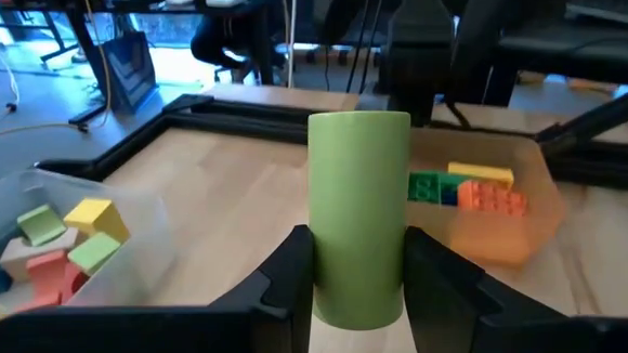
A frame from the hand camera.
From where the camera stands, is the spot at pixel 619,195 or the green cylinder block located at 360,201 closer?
green cylinder block located at 360,201
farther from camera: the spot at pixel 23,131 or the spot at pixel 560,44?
spot at pixel 23,131
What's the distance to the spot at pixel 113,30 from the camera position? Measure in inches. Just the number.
102.7
